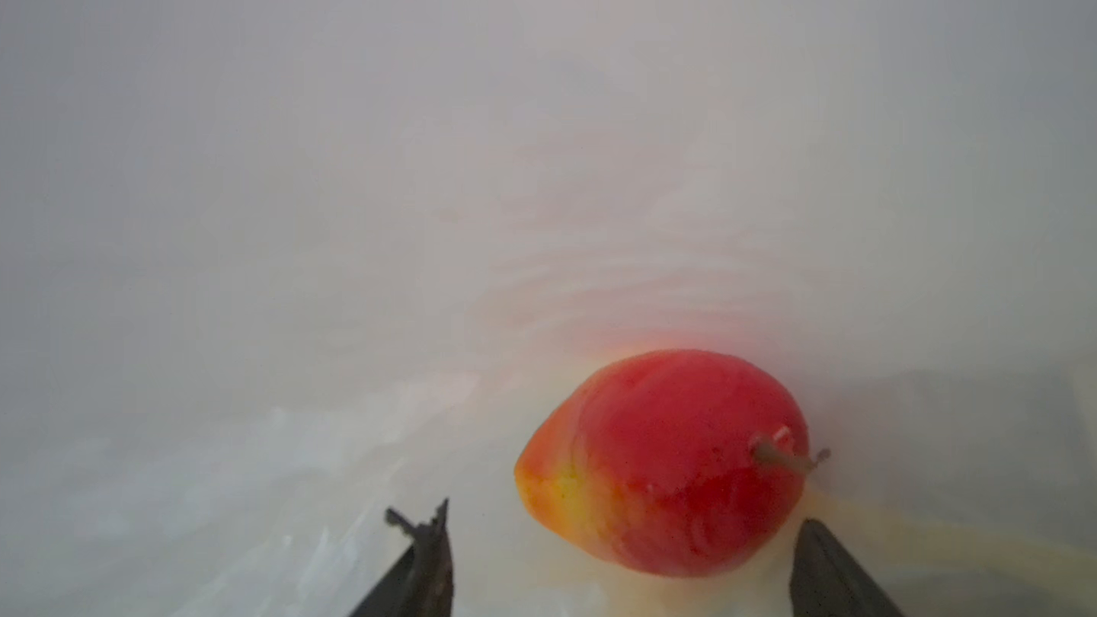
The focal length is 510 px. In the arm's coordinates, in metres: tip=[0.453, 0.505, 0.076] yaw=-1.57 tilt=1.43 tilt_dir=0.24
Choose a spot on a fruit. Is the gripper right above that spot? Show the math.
Fruit: pixel (663, 461)
Going straight down, the gripper lands at: (694, 567)
Error right in the picture ≈ 0.006 m, ignoring height (the point only appears left of the landing spot because of the viewpoint)
Error up in the picture ≈ 0.015 m
Picture right, in the arm's axes = (cos(yaw), sin(yaw)) = (cos(-1.57), sin(-1.57)) = (0.001, -1.000)
Picture up, in the arm's axes = (-sin(yaw), cos(yaw)) = (1.000, 0.001)
Move = error right × picture right + error up × picture up = 0.006 × (0.001, -1.000) + 0.015 × (1.000, 0.001) = (0.015, -0.006) m
Goal = tip + move = (0.453, 0.505) + (0.015, -0.006) = (0.468, 0.499) m
Distance to move = √(0.015² + (-0.006)²) = 0.016 m
Lined up (within 0.02 m)? 0.016 < 0.02, so yes
